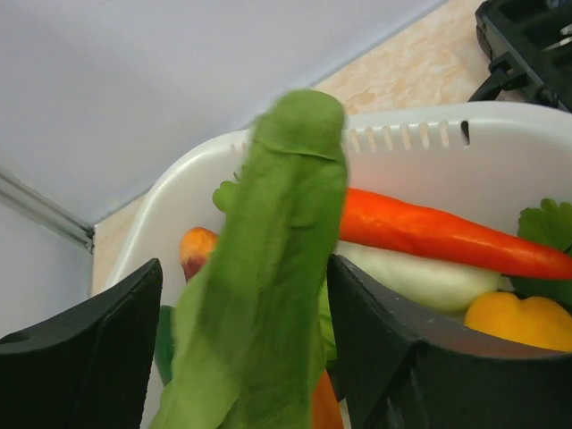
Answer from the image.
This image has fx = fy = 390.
Which way, left or right in the image, would the orange carrot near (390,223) be shoved if the yellow pepper near (529,321) were pushed straight into it?
Left
Sweeping the orange carrot closer to the yellow pepper near (529,321): fingers go on which side of the orange carrot, right or left, in the camera view?
Left
